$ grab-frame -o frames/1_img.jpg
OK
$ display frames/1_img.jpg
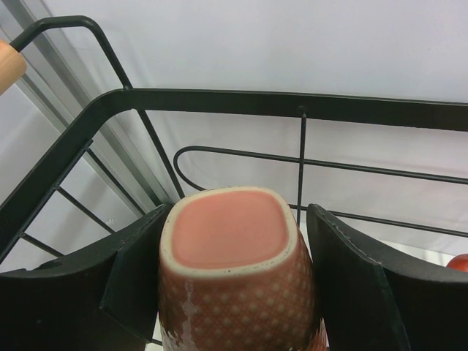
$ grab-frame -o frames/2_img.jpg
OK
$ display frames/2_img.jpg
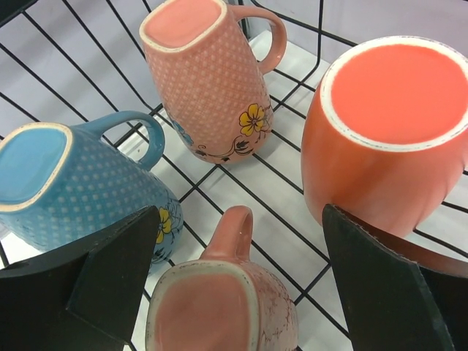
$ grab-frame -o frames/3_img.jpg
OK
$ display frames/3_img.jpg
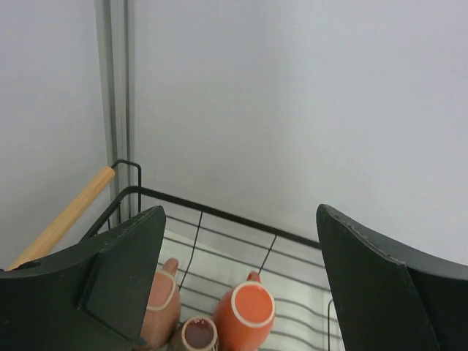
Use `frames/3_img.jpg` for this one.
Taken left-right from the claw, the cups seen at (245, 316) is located 0.8 cm right.
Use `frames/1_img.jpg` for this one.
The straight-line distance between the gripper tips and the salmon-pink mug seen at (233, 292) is 6.7 cm.
